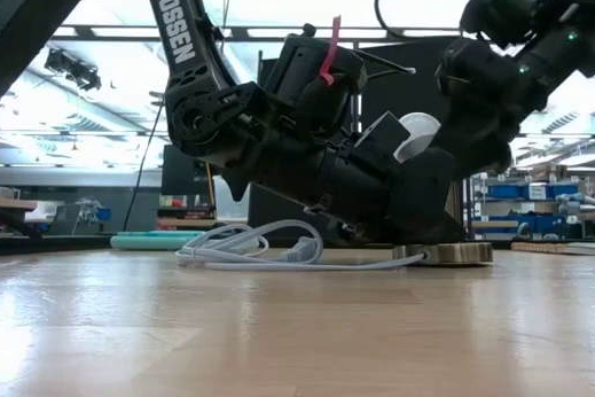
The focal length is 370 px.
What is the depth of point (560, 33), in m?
0.378
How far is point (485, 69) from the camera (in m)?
0.317
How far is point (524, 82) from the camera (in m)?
0.374
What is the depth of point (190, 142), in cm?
30.1
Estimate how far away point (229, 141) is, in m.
0.309
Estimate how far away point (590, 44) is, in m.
0.380
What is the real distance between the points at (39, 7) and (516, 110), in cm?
47.6
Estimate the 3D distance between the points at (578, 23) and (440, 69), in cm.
15.2
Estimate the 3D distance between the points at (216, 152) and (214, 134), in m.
0.014
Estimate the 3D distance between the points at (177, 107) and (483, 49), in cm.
26.4
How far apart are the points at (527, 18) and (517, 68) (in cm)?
11.0
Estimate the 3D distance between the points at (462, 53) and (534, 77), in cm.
9.6
